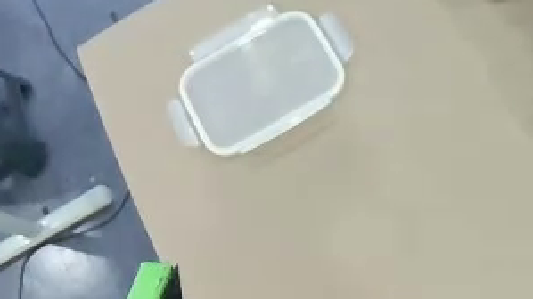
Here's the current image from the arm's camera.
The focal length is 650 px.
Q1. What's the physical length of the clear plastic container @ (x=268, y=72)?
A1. Around 9.3 inches, longest side.

